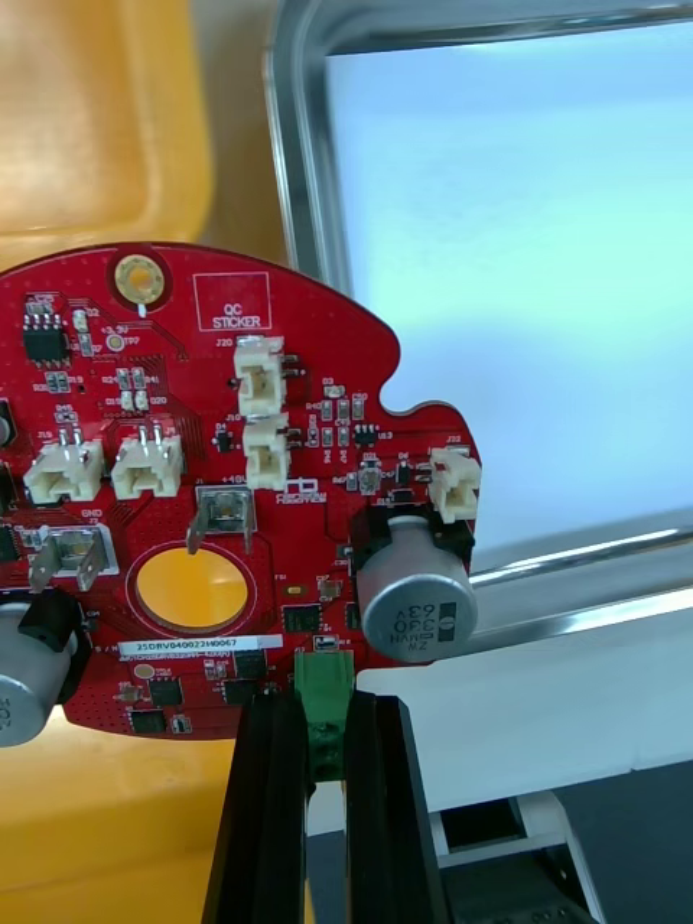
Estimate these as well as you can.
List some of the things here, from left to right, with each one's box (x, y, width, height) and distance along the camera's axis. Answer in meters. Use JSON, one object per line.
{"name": "yellow plastic bin", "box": [0, 0, 211, 269], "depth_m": 0.194}
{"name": "yellow plastic bin", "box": [0, 709, 232, 215], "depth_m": 0.280}
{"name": "metal tray", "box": [266, 0, 427, 651], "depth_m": 0.262}
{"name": "white paper sheet", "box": [328, 25, 365, 541], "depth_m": 0.220}

